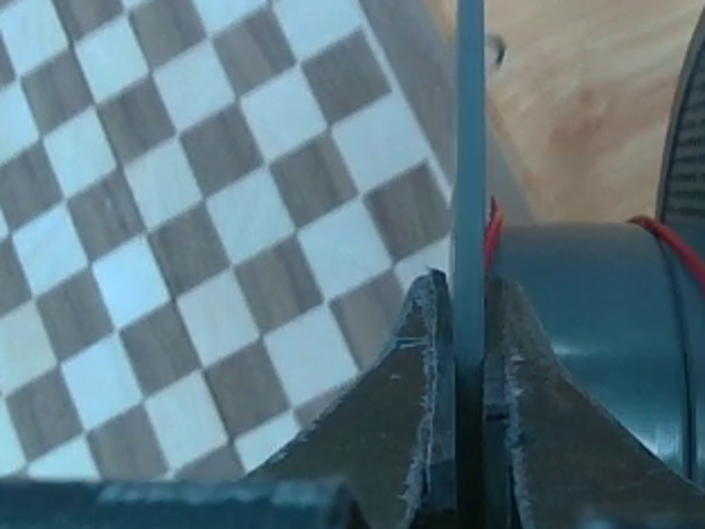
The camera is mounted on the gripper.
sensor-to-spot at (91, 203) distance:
424 mm
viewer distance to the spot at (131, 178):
418 mm
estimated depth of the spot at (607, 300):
169 mm
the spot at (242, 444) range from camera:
391 mm
